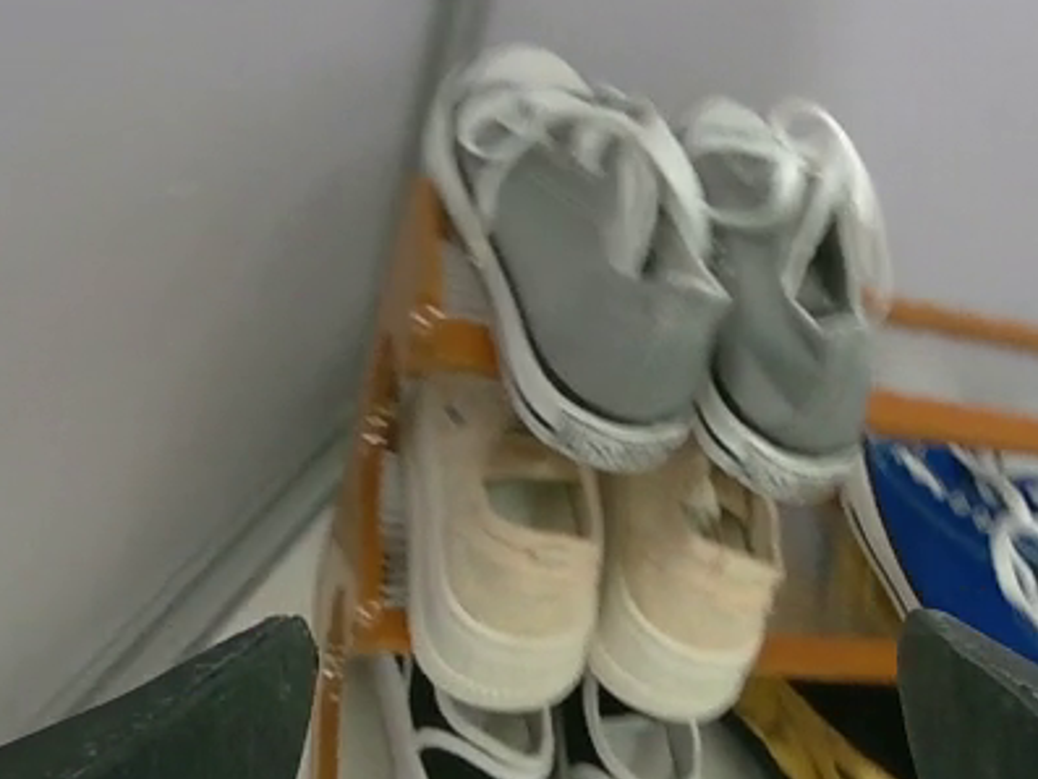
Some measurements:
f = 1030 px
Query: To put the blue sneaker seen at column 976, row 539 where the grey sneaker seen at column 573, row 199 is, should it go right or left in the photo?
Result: Left
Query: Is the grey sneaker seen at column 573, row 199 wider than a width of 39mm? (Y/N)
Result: Y
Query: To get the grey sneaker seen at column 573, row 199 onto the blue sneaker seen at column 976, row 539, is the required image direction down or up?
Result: Down
